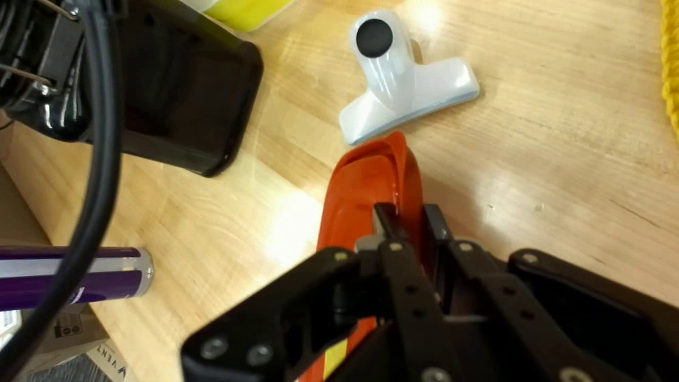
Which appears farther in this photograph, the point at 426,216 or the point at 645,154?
the point at 645,154

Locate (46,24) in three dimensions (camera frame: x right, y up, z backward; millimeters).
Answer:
(-157, 89, -209)

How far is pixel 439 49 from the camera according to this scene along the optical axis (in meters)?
0.254

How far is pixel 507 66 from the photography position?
0.758 ft

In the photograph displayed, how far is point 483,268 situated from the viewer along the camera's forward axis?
0.116 m

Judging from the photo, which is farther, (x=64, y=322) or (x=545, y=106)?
(x=64, y=322)

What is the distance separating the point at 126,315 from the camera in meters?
0.390

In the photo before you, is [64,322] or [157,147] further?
[64,322]

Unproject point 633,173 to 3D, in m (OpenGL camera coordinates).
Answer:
(0.146, 0.009, -0.194)

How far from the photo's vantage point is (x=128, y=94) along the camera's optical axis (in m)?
0.254

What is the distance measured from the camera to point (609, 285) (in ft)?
0.354

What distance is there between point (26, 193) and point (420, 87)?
0.582 m

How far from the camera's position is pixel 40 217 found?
1.692ft

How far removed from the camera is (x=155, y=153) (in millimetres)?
289

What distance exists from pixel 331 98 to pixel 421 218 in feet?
0.517

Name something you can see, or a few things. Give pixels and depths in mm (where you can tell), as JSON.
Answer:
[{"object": "lid", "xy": [351, 194]}, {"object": "clip", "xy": [395, 85], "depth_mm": 237}, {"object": "tabletop", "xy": [557, 174], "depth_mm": 212}, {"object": "jar", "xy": [185, 89], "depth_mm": 285}]

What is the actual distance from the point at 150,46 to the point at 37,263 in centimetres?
18.9

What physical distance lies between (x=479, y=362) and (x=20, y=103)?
0.911 ft
